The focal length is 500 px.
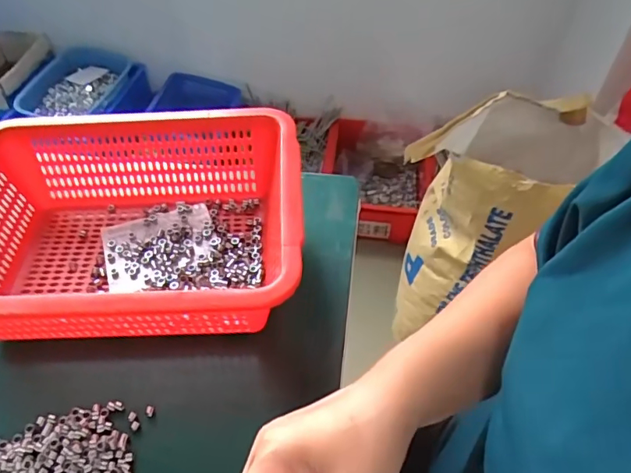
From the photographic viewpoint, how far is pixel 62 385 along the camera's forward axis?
0.393 meters

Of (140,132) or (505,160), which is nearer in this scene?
(140,132)

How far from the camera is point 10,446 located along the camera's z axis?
36.2cm

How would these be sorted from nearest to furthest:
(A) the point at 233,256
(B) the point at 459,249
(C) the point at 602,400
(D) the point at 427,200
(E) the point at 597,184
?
(C) the point at 602,400, (E) the point at 597,184, (A) the point at 233,256, (B) the point at 459,249, (D) the point at 427,200

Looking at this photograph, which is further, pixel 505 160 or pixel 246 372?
pixel 505 160

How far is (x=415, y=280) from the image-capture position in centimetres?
118.9

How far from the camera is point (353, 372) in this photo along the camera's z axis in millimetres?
1240

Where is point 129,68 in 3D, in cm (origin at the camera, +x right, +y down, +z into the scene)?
(-66.4, -60.0, 176.4)

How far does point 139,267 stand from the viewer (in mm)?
474

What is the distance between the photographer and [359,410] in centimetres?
27.7

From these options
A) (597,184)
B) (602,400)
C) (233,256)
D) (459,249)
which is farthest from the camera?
(459,249)

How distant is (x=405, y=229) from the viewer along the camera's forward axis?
1.507m

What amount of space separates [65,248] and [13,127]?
0.129 meters

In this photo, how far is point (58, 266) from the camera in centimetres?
47.8

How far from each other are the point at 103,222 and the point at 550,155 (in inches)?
40.56

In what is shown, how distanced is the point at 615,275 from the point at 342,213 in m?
0.309

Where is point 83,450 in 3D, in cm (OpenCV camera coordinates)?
(-17.0, 15.7, 36.0)

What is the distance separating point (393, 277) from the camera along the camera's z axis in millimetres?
1426

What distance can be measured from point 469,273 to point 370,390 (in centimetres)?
79.5

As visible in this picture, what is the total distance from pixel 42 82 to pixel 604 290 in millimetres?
1766

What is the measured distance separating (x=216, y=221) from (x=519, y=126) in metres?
0.823

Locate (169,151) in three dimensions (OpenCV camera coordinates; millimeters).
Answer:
(-149, -87, 507)

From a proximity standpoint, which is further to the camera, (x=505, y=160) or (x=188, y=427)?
(x=505, y=160)
